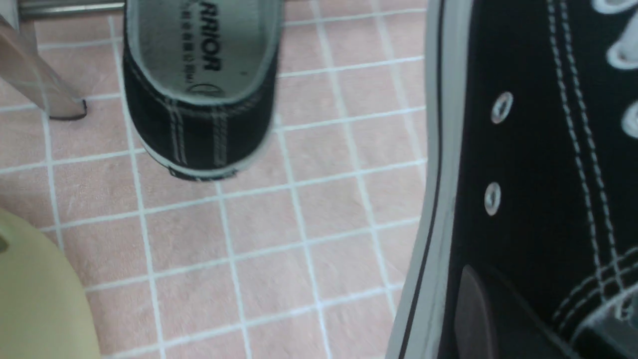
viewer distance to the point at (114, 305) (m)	0.27
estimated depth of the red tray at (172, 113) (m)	not in this picture
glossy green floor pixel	not in frame
